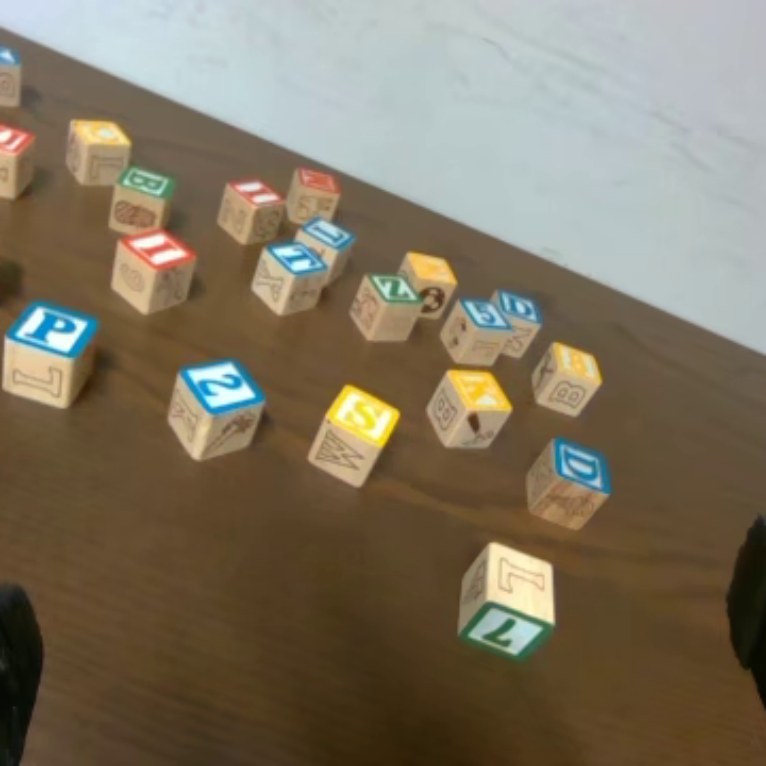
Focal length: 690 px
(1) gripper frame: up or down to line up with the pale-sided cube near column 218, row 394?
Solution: Down
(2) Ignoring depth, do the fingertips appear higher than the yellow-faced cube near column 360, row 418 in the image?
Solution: No
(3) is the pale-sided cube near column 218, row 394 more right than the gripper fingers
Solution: No
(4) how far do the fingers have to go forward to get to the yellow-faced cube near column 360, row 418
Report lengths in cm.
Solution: Around 21.3cm
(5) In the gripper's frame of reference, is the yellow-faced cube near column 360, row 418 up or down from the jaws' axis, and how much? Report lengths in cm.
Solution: Down 7.8cm
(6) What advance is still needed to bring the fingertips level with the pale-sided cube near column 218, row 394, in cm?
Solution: Around 19.6cm
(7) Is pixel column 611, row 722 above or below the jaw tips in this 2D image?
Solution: Below
